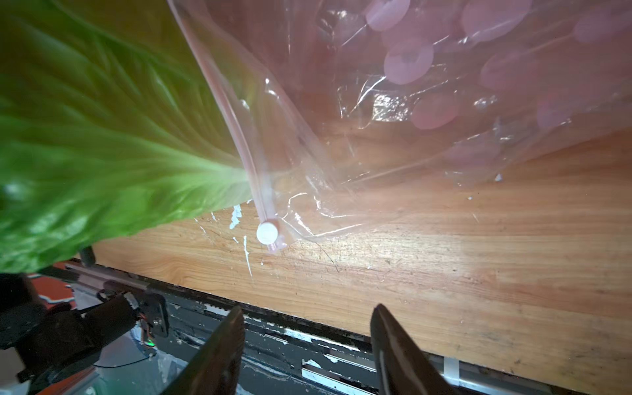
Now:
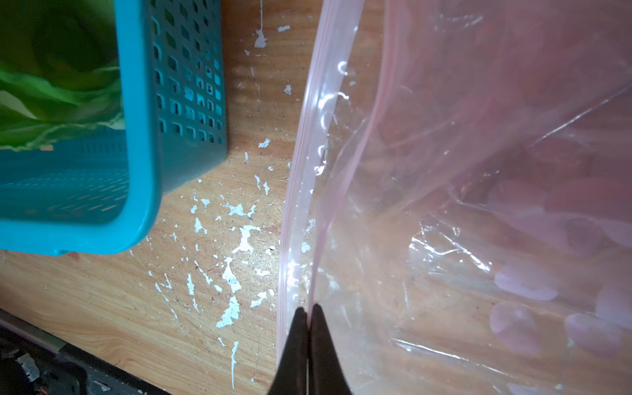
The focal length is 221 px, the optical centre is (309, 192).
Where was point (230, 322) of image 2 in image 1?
[237, 221]
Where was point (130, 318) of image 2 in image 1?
[179, 244]
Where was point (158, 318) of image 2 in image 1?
[195, 237]
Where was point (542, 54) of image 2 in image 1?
out of view
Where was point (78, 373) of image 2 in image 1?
[160, 299]
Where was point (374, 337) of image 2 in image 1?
[332, 189]
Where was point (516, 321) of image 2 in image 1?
[435, 125]
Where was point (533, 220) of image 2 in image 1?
[420, 25]
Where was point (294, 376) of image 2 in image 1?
on the gripper
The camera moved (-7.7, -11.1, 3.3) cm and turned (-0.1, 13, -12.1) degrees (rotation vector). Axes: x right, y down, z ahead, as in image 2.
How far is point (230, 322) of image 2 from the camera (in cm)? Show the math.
Match in image 1: (237, 221)
Lens distortion: small, but non-square pixels can throw off triangulation
Estimated depth ≈ 21.6 cm
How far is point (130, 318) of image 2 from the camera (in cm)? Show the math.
Match in image 1: (179, 244)
Lens distortion: small, but non-square pixels can throw off triangulation
Estimated depth ≈ 25.1 cm
